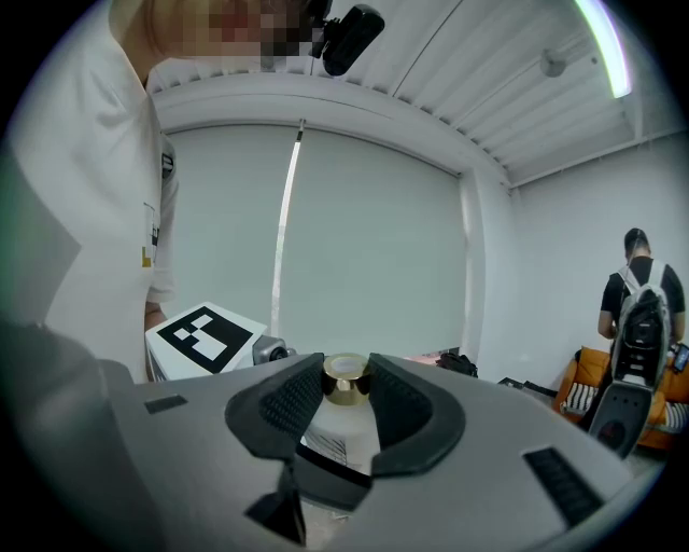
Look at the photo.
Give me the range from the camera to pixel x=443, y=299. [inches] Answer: 54.6 inches
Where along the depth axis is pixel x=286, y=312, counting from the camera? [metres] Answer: 1.023 metres
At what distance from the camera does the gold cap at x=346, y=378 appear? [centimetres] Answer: 9.9 centimetres
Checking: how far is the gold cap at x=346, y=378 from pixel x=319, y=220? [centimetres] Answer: 112.1 centimetres
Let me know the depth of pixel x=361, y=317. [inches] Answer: 45.7 inches
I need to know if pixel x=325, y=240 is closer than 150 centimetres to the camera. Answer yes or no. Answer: Yes
